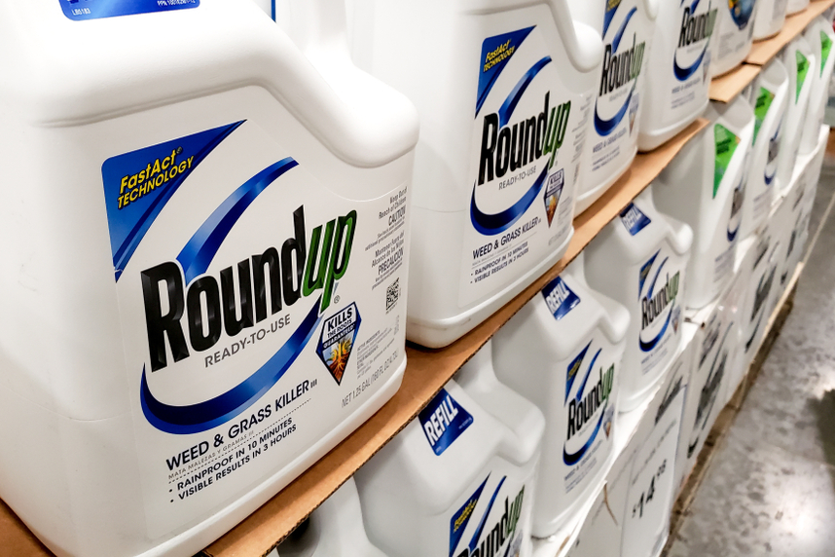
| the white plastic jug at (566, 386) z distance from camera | 0.880m |
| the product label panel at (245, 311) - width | 0.173m |
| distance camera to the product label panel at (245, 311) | 0.485m |
